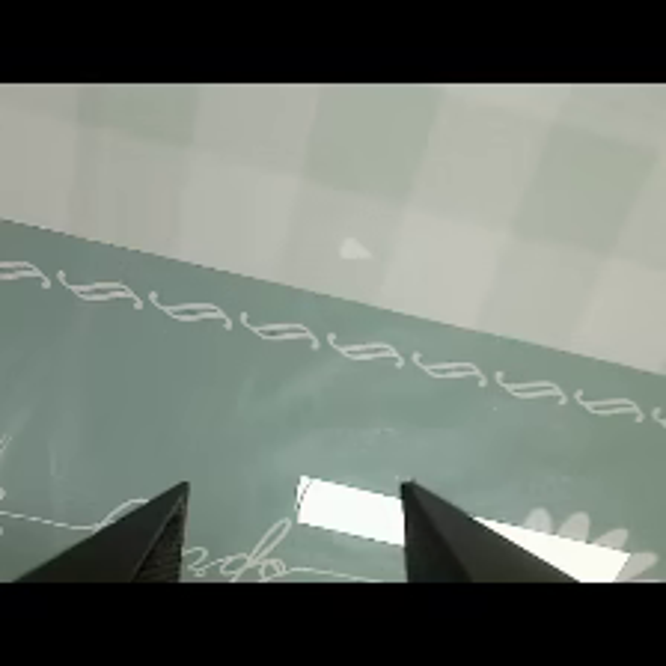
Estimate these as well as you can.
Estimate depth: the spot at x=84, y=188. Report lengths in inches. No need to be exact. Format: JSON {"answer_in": 10}
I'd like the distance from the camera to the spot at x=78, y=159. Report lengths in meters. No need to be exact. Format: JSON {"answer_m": 0.24}
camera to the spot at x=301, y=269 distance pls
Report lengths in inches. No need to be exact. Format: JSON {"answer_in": 10}
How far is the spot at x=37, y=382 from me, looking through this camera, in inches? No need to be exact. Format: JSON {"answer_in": 11}
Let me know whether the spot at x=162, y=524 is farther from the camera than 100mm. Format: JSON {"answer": true}
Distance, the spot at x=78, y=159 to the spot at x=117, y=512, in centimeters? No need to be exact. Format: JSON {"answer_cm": 15}
